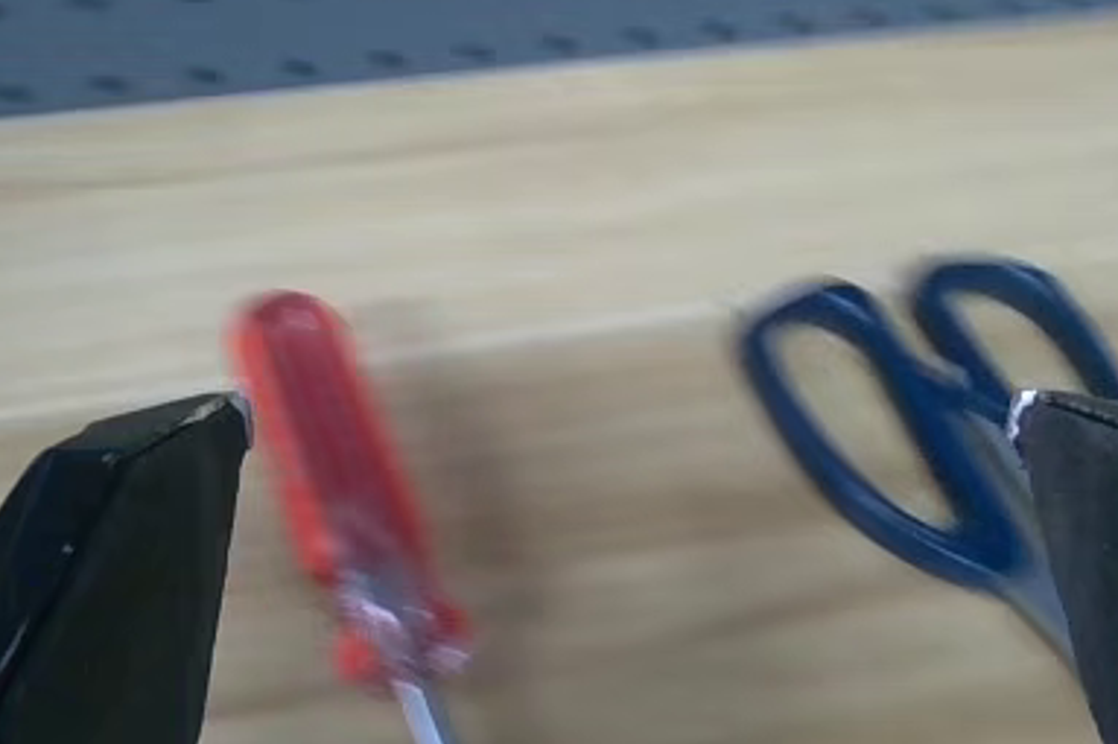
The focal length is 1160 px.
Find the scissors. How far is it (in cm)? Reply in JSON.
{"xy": [923, 421], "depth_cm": 24.3}
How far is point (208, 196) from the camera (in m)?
0.277
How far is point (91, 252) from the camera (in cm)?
26.4
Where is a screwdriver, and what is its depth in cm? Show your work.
Position in the image: (340, 488)
Edges: (334, 613), (435, 573)
Span in pixels = sqrt((435 - 334)^2 + (613 - 573)^2) = 109 px
Real span ≈ 1.8 cm
Depth = focal length * real span / span in pixels = 1160 * 1.8 / 109 = 19.2 cm
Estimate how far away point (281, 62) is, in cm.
30.2
